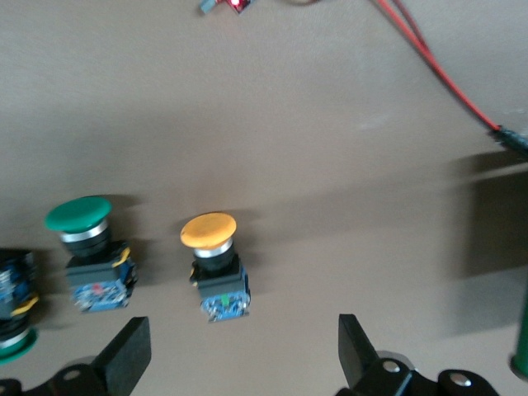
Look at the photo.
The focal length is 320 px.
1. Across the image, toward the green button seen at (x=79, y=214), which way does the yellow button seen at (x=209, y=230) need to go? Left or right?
Left
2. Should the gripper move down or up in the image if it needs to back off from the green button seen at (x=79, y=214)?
Down
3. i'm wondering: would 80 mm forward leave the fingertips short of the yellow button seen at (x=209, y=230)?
No
